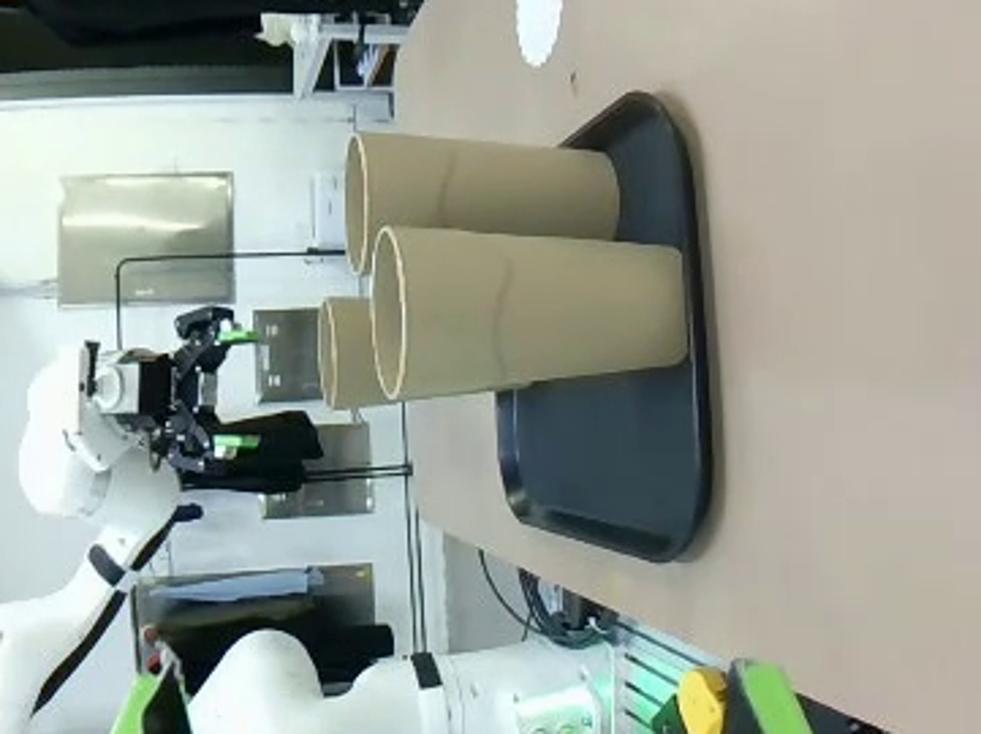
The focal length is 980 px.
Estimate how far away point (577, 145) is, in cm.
60.0
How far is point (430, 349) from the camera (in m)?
0.456
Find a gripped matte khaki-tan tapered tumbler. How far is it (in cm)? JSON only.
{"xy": [406, 178], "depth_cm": 53.3}
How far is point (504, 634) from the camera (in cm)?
357.4
